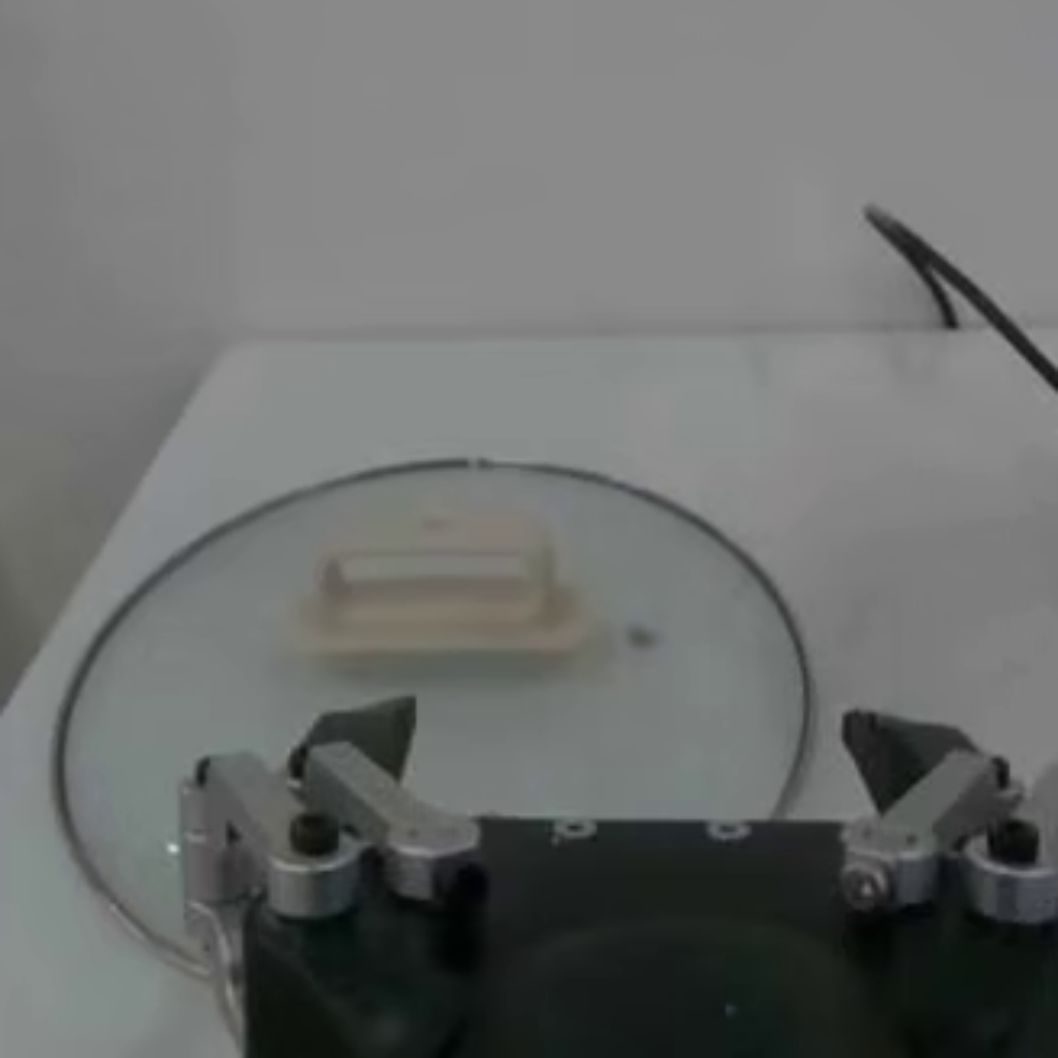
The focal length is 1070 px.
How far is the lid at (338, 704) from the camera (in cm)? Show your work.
Physical size ≈ 27.9 cm
Edges: (57, 780), (773, 588)
Size in the image = √((773 − 57)² + (780 − 588)²) = 741 px
Distance from the camera = focal length × physical size ÷ size in the image = 1070 × 27.9 ÷ 741 = 40.3 cm
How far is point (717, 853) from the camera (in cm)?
15.7
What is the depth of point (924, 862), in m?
0.149
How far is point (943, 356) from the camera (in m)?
0.623
